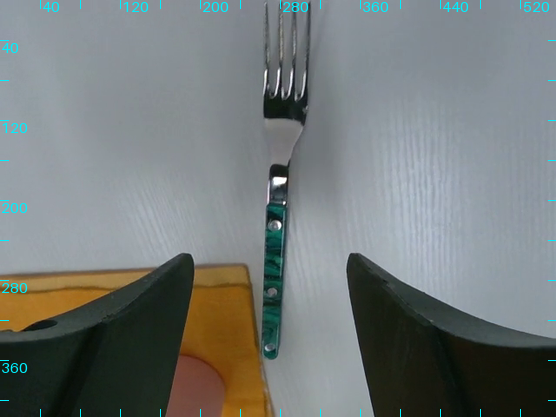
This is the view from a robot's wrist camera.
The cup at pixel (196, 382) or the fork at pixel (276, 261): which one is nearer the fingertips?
The fork
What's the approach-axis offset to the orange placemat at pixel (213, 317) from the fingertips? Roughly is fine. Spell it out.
Fifteen millimetres
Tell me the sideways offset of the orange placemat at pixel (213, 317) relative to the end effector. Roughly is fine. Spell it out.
Left by forty-one millimetres
